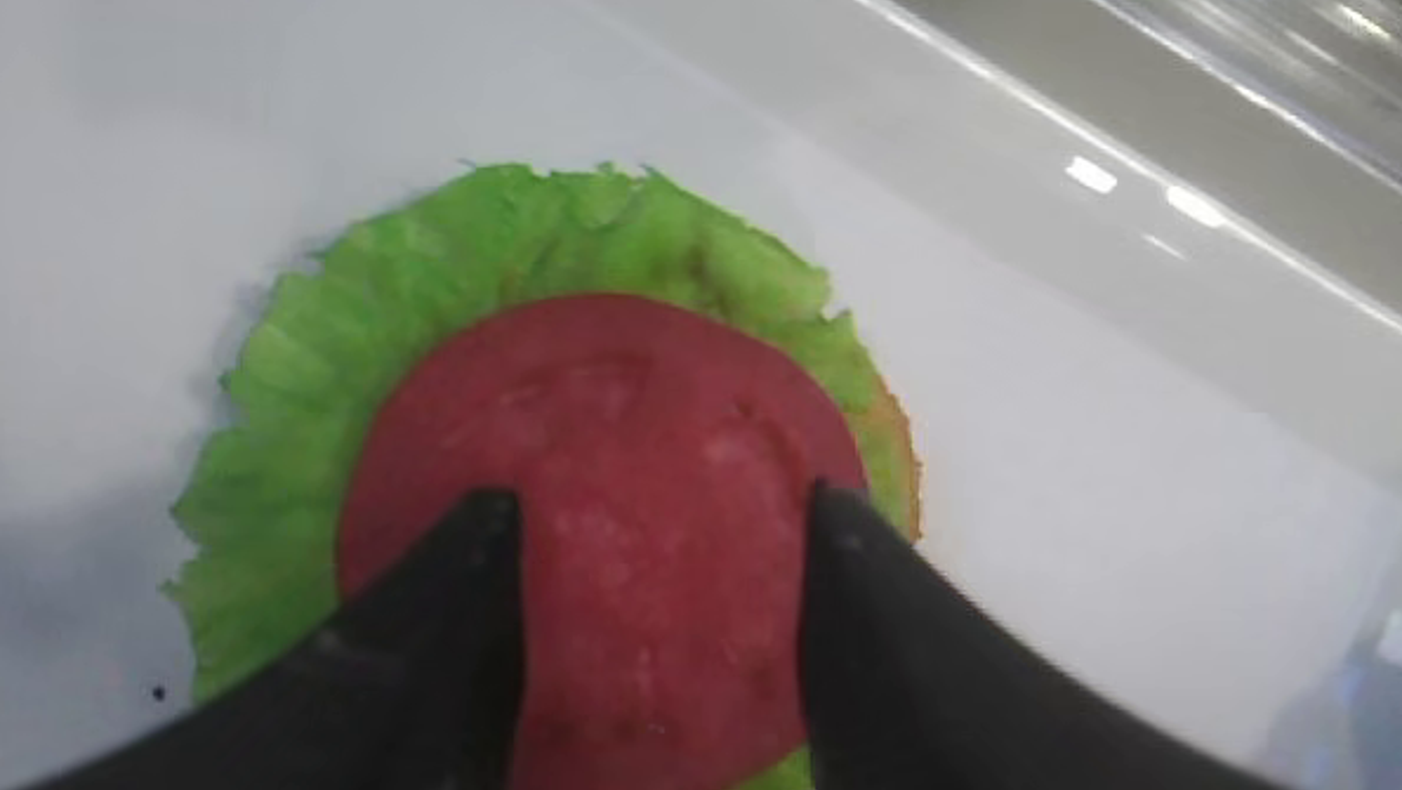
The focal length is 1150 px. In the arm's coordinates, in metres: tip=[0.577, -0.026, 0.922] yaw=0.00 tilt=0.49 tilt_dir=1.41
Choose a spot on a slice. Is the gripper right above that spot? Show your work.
Slice: at (620, 470)
Where the gripper would land: (641, 545)
Offset right in the image ~ -0.003 m
Offset up in the image ~ 0.011 m
Image right, in the arm's axes = (cos(yaw), sin(yaw)) = (cos(0.00), sin(0.00)) = (1.000, 0.000)
Image up, in the arm's axes = (-sin(yaw), cos(yaw)) = (0.000, 1.000)
Move = offset right * image right + offset up * image up = -0.003 * (1.000, 0.000) + 0.011 * (0.000, 1.000) = (-0.003, 0.011) m
New position = tip + move = (0.577, -0.026) + (-0.003, 0.011) = (0.574, -0.015) m
Length of the move = sqrt((-0.003)**2 + 0.011**2) = 0.011 m
Lined up (within 0.02 m)? 0.011 < 0.02, so yes
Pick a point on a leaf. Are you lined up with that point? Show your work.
Leaf: at (286, 446)
Where the gripper would land: (641, 545)
Offset right in the image ~ -0.055 m
Offset up in the image ~ 0.015 m
Image right, in the arm's axes = (cos(yaw), sin(yaw)) = (cos(0.00), sin(0.00)) = (1.000, 0.000)
Image up, in the arm's axes = (-sin(yaw), cos(yaw)) = (0.000, 1.000)
Move = offset right * image right + offset up * image up = -0.055 * (1.000, 0.000) + 0.015 * (0.000, 1.000) = (-0.055, 0.015) m
New position = tip + move = (0.577, -0.026) + (-0.055, 0.015) = (0.522, -0.011) m
Length of the move = sqrt((-0.055)**2 + 0.015**2) = 0.057 m
Lined up (within 0.02 m)? 0.057 >= 0.02, so no
